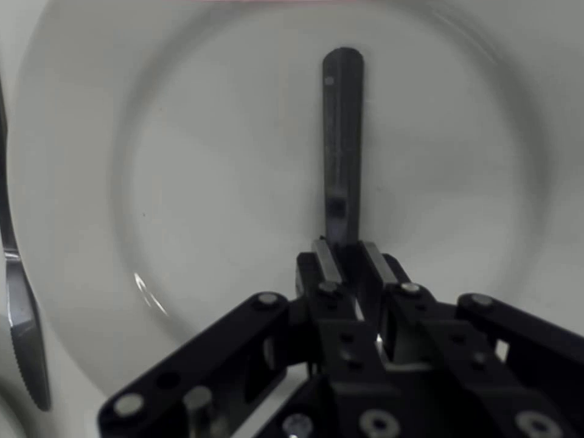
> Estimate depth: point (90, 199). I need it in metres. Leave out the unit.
0.188
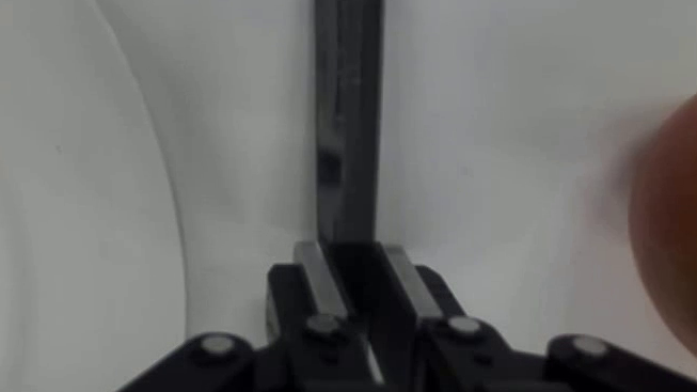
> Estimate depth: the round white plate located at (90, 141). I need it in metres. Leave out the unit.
0.164
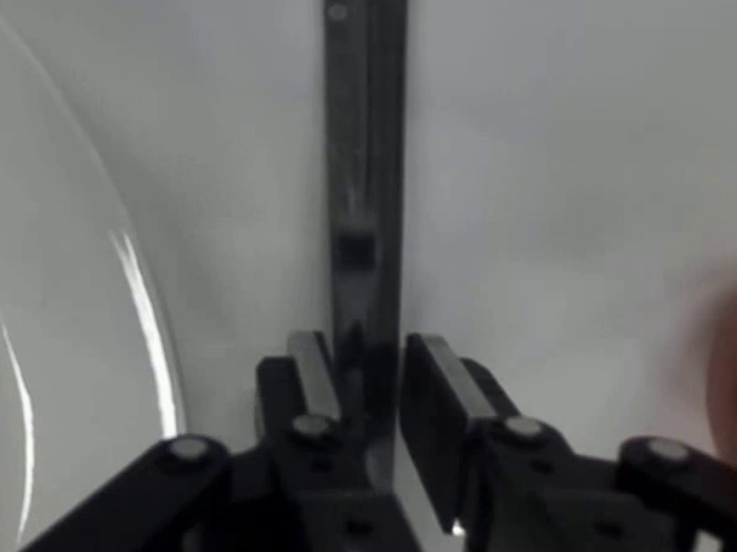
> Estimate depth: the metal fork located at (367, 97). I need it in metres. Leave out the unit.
0.162
